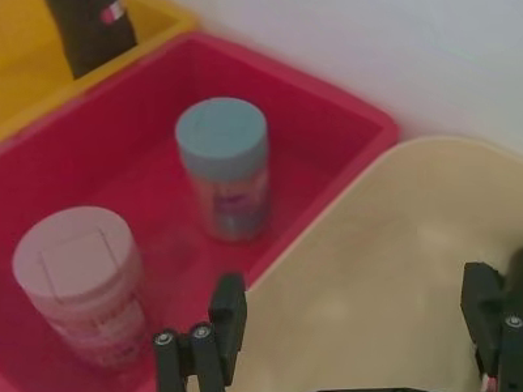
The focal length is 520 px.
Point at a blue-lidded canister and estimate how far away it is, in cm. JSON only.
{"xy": [221, 133], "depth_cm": 27.7}
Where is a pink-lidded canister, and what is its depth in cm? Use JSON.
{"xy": [76, 264], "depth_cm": 21.9}
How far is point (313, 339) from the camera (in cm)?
28.7
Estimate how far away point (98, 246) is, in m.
0.225
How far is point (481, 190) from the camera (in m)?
0.303
